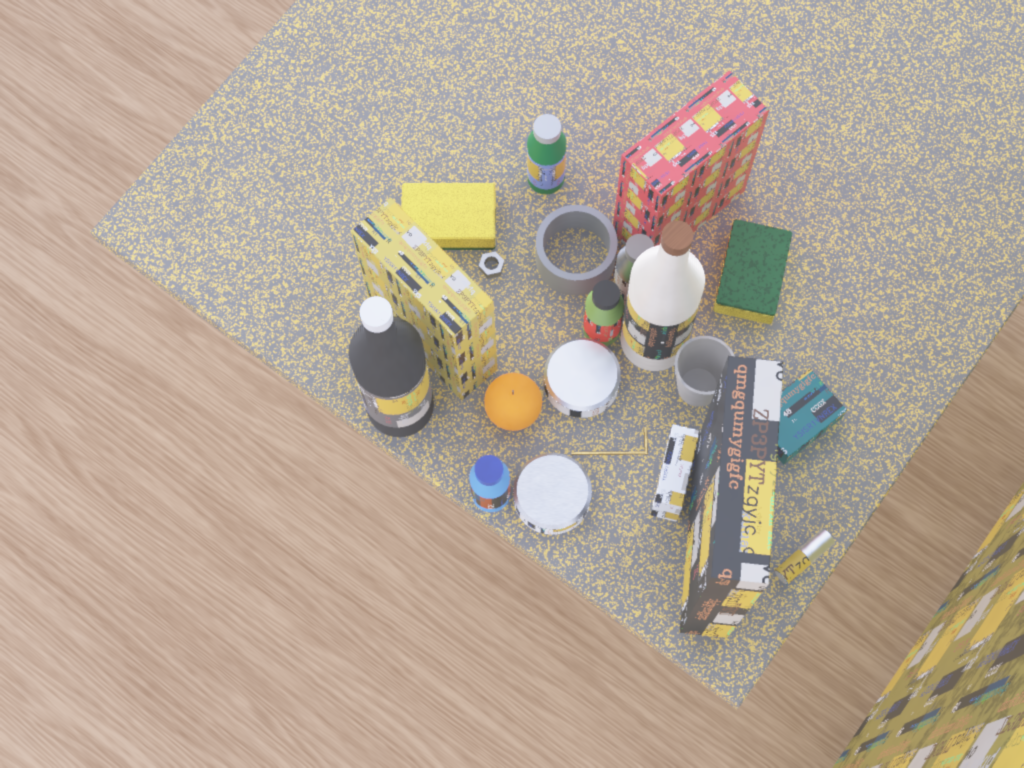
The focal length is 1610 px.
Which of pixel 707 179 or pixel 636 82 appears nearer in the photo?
pixel 707 179

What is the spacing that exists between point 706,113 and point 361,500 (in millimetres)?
1078

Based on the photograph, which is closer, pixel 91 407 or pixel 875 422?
pixel 875 422

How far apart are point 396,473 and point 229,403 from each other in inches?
11.68

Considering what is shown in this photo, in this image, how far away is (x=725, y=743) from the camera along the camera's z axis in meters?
2.42

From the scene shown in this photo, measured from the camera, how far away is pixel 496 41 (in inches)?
76.20

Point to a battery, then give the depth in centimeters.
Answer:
(804, 556), 172.0 centimeters

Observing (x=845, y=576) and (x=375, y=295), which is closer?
(x=375, y=295)

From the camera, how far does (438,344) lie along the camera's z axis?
167.7cm

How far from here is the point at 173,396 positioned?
8.527 ft

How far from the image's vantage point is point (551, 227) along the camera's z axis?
1829 mm

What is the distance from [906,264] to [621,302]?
0.35m

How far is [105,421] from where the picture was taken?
2.59m

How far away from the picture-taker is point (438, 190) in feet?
6.03

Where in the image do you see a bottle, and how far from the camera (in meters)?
[662,300], 1.616 meters

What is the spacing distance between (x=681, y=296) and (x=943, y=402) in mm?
375

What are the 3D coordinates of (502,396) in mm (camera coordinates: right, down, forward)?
(-10, 14, 1739)

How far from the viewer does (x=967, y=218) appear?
6.100ft

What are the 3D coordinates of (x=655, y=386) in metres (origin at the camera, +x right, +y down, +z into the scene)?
(0.161, 0.003, 1.801)
